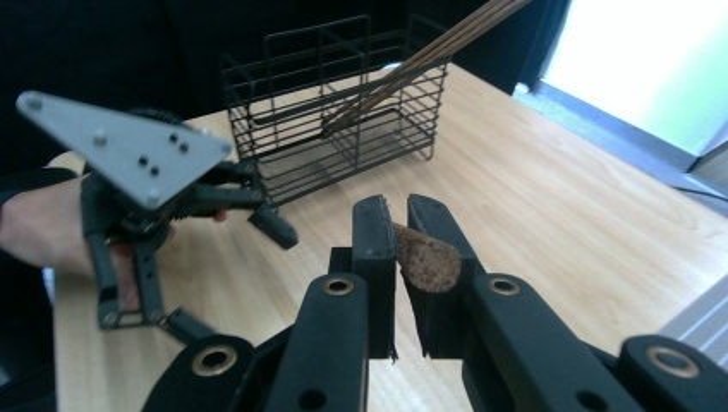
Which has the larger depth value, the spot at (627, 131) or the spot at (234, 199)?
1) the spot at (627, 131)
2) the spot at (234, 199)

1) the spot at (627, 131)

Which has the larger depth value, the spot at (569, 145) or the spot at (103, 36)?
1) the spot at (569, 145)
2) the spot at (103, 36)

2) the spot at (103, 36)

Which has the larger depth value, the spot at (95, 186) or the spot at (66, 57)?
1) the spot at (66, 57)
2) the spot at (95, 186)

1) the spot at (66, 57)

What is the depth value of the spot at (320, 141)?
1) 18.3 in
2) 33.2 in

1) 18.3 in

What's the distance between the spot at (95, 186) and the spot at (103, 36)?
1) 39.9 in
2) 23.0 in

1) 39.9 in

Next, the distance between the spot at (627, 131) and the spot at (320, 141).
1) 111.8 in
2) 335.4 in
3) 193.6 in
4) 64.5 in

4) 64.5 in

